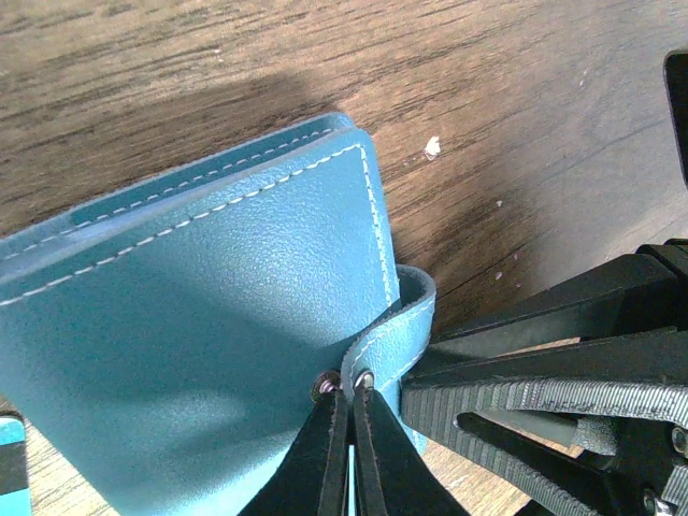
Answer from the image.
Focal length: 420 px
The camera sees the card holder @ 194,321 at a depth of 7.2cm.
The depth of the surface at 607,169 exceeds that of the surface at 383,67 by 6.2cm.
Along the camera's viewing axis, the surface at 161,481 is 8.0cm out.
